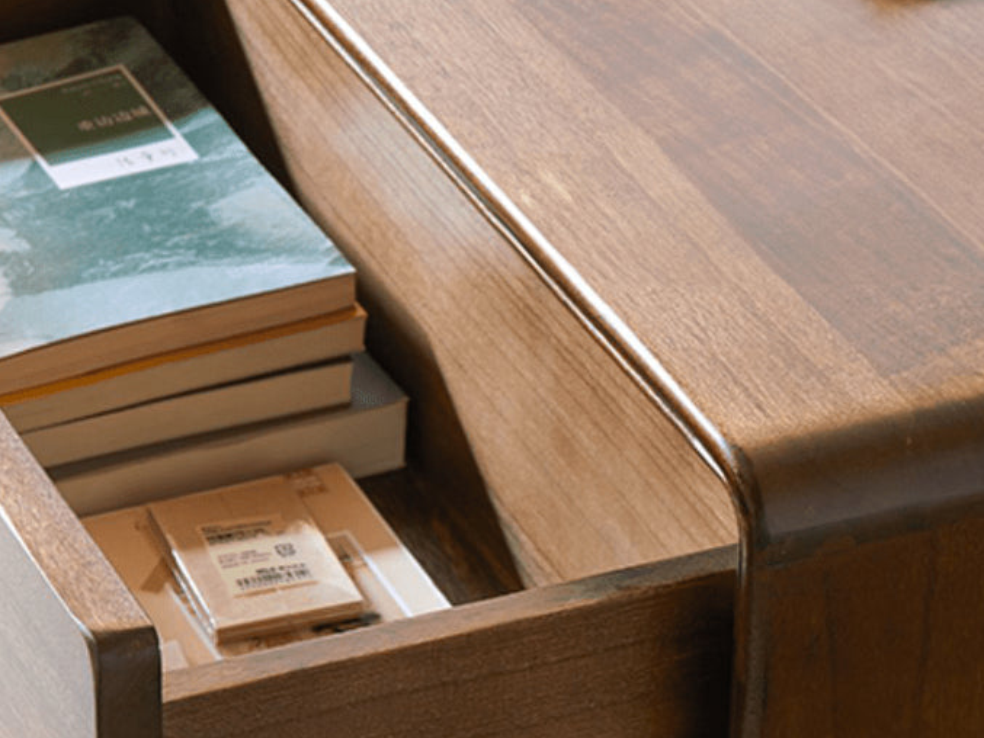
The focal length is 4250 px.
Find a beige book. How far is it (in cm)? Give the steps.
Pixel: (186, 371)
Edges: (5, 416), (364, 329)
Size in pixels = √((364 - 5)² + (416 - 329)²) = 369 px
Actual size ≈ 13.8 cm
Depth = focal length · actual size / size in pixels = 4250 · 13.8 / 369 = 158.9 cm
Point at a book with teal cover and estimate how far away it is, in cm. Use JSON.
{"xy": [69, 201], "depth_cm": 164.9}
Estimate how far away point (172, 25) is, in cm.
178.1
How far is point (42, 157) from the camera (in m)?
1.675
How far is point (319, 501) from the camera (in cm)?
159.9
